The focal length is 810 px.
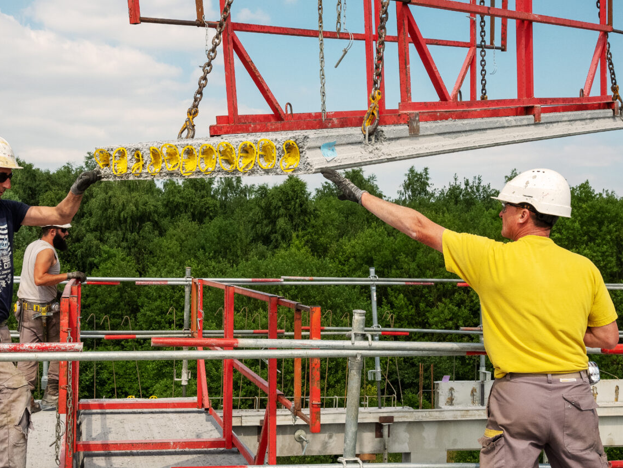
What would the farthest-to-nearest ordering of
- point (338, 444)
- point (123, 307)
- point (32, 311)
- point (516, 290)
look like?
point (123, 307)
point (338, 444)
point (32, 311)
point (516, 290)

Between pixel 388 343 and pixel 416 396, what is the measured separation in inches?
1328

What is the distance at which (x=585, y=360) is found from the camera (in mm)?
3074

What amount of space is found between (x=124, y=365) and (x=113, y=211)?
67.2 ft

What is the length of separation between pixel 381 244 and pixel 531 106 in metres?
40.4

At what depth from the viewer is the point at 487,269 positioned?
3.07 meters

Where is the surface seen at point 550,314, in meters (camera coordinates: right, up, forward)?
(0.88, -0.30, 3.03)

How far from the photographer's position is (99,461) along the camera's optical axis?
5816mm

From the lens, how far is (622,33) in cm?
745

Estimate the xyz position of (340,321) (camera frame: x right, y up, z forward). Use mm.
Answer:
(1320, -4087, 37942)

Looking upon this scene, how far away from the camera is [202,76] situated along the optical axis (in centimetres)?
516

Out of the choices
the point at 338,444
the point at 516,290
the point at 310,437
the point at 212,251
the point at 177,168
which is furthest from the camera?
the point at 212,251

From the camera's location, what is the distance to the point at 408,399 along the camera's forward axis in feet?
119

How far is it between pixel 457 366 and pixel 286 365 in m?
23.7

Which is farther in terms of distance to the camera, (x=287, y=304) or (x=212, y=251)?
(x=212, y=251)

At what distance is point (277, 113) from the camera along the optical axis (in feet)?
21.2

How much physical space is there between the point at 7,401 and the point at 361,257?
4284 centimetres

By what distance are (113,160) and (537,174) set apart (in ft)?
8.73

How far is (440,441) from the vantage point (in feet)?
33.0

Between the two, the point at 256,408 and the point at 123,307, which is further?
the point at 123,307

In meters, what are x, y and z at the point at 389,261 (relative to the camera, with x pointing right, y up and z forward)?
(4.33, -1.53, 45.81)

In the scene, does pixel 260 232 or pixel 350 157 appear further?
pixel 260 232

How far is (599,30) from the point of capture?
7.21 metres
